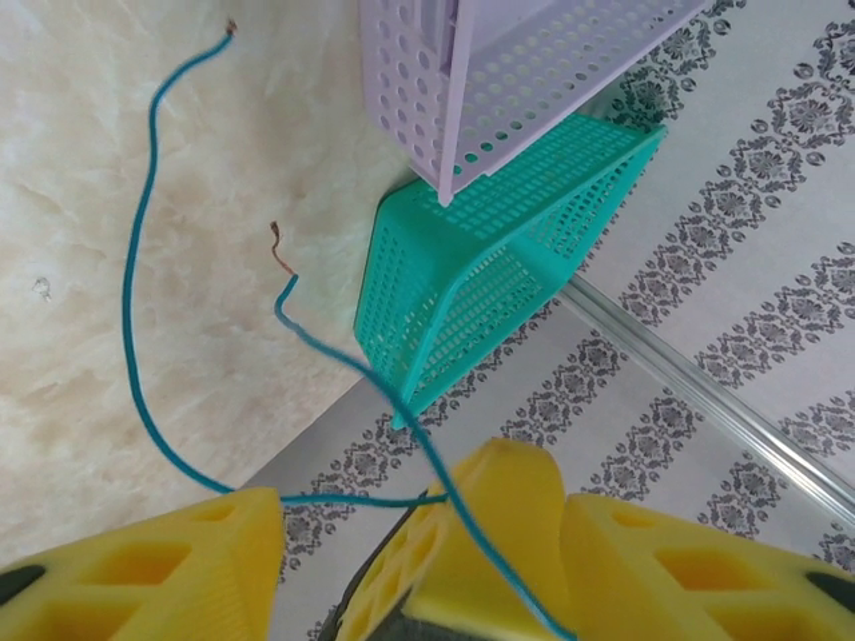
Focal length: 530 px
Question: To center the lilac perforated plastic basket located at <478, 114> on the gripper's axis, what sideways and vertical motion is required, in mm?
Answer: 36 mm to the right; 45 mm up

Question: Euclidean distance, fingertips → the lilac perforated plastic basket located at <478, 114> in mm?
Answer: 305 mm

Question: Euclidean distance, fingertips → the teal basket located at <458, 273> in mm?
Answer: 267 mm

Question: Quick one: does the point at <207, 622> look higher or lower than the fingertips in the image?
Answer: lower

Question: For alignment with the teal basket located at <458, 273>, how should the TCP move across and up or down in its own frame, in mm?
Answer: 24 mm to the right; 51 mm down

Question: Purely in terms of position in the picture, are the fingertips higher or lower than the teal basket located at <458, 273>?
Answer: lower

